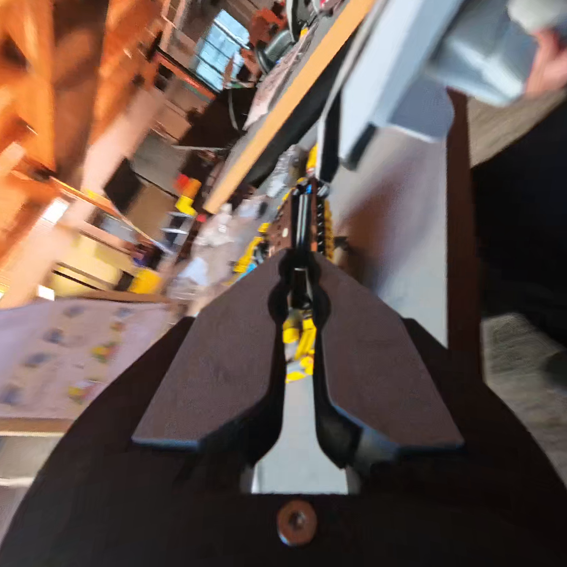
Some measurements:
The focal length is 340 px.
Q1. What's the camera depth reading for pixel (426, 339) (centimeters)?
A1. 8.6 cm

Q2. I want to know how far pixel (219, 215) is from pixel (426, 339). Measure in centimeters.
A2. 76.5 cm

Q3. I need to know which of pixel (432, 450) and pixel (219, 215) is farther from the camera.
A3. pixel (219, 215)

